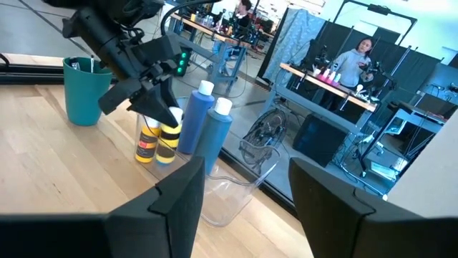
[request] A curtain drawn across the picture starting from the right side would cover which first, the blue bottle at column 218, row 119 or the teal cup?
[reply] the blue bottle
[request] If the blue bottle at column 218, row 119 were packed so it is in the same image column as the teal cup, would that mean pushing it right?
[reply] no
